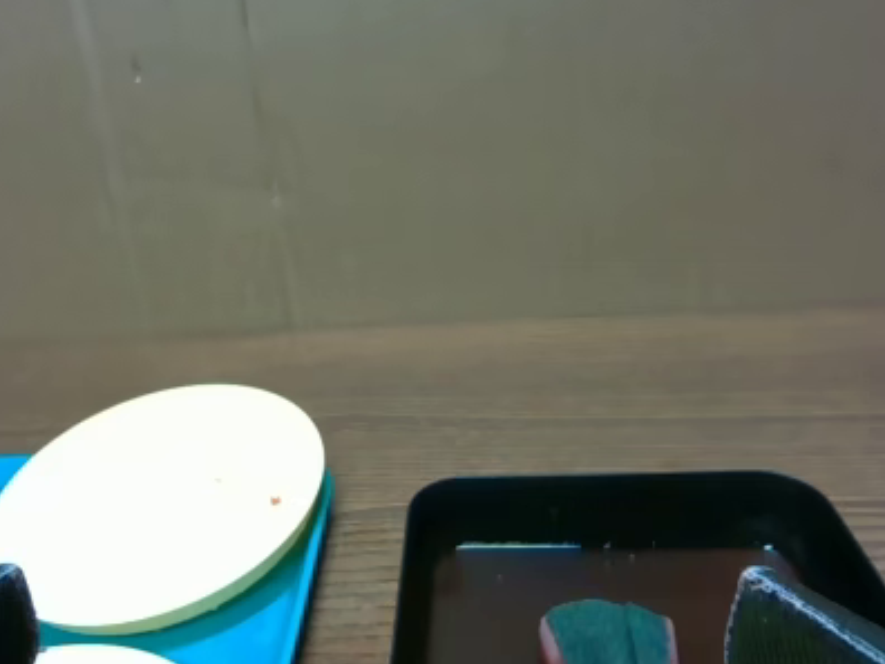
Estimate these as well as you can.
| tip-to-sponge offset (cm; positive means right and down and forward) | 8.8, 14.8, 13.1 |
